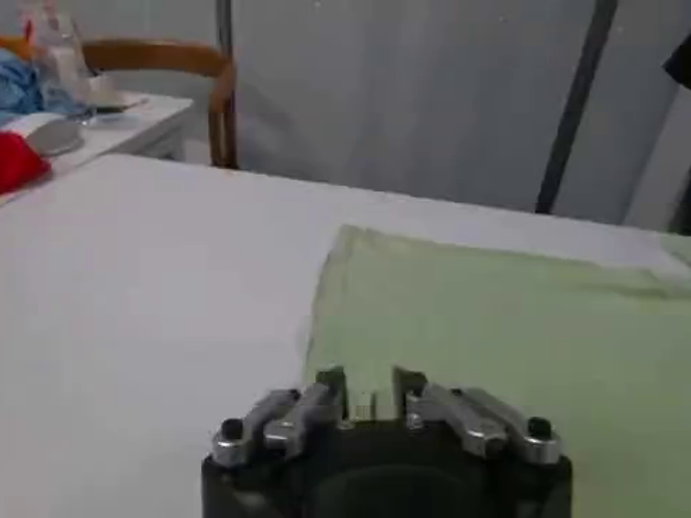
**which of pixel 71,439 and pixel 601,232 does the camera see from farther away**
Of pixel 71,439 and pixel 601,232, the more distant from the viewpoint is pixel 601,232.

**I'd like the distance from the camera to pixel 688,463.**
Looking through the camera, pixel 688,463 is about 0.259 m away.

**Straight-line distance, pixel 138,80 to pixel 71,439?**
The distance from pixel 138,80 to pixel 71,439 is 1.923 m.

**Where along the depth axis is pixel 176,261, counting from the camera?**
The camera's distance to pixel 176,261 comes out to 0.394 m.

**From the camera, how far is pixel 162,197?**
The z-distance from the camera to pixel 162,197 is 0.493 m.

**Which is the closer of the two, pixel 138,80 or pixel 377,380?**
Comparing how far pixel 138,80 and pixel 377,380 are from the camera, the nearer is pixel 377,380.

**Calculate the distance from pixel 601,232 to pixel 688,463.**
The real-world distance between pixel 601,232 and pixel 688,463 is approximately 0.288 m.

